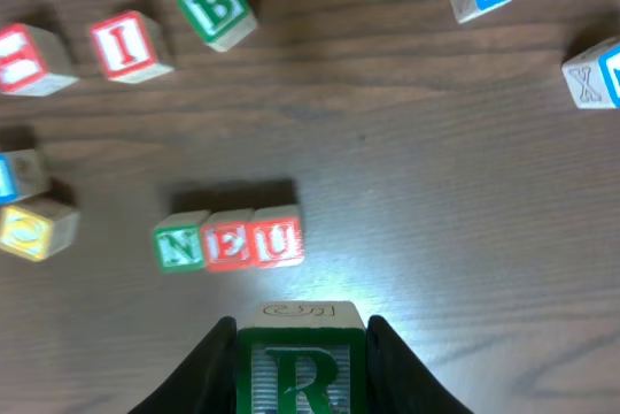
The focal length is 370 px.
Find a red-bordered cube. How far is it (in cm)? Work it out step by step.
Position in the image: (129, 47)
Opposite edges: (100, 59), (161, 37)
Apparent size = sqrt((161 - 100)^2 + (59 - 37)^2) = 65 px
Real size ≈ 3.7 cm
Distance = focal length * real size / apparent size = 370 * 3.7 / 65 = 21.1 cm
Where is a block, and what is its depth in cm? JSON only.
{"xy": [22, 52], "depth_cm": 20.8}
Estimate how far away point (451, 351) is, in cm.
27.7
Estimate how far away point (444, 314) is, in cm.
26.9
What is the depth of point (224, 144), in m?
0.246
